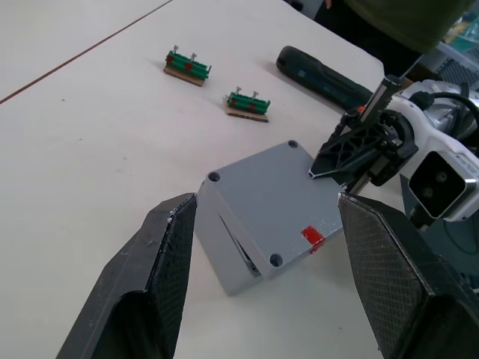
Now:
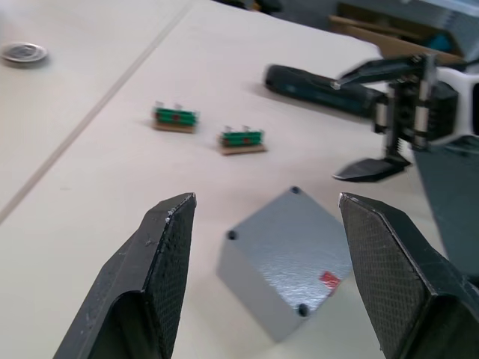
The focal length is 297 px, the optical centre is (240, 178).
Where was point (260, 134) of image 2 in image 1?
[265, 103]
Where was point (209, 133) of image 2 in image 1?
[217, 90]
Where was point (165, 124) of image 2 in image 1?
[177, 70]
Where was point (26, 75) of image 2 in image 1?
out of view
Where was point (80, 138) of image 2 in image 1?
[88, 60]
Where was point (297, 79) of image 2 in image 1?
[309, 66]
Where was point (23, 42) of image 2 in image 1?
out of view
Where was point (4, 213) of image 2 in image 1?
out of view
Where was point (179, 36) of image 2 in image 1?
out of view
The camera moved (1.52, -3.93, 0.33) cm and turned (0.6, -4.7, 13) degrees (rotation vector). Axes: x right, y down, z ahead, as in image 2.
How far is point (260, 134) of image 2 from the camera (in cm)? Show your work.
Same point in image 1: (265, 103)
Lens distortion: small
With the camera's turn undone = (265, 103) rotated by (-0.6, 4.7, -13) degrees = (272, 99)
Shift in y = 99 − 134 = -35 px
Pixels from centre = 99 − 178 = -79 px
Depth = (focal length × move down − pixels from centre × move ahead) / shift = (297 × (-3.93) − (-79) × 0.33) / (-35) = (-1167.21 − (-26.07)) / (-35) = -1141.14 / (-35) = 32.6 cm
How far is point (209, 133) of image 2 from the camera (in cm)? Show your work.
Same point in image 1: (217, 90)
Lens distortion: small
With the camera's turn undone = (217, 90) rotated by (-0.6, 4.7, -13) degrees = (223, 98)
Shift in y = 98 − 133 = -35 px
Pixels from centre = 98 − 178 = -80 px
Depth = (focal length × move down − pixels from centre × move ahead) / shift = (297 × (-3.93) − (-80) × 0.33) / (-35) = (-1167.21 − (-26.4)) / (-35) = -1140.81 / (-35) = 32.6 cm
